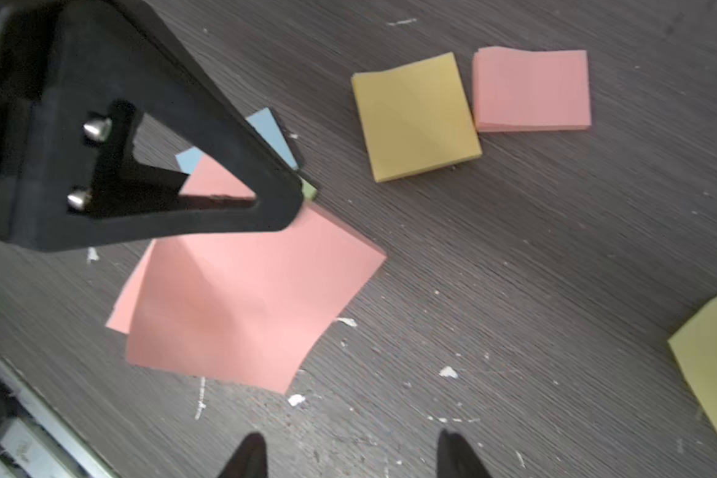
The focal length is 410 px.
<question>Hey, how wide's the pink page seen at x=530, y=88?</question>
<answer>Somewhere near 5.1 cm.</answer>
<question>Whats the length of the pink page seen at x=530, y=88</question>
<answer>I make the pink page seen at x=530, y=88 about 7.8 cm.</answer>
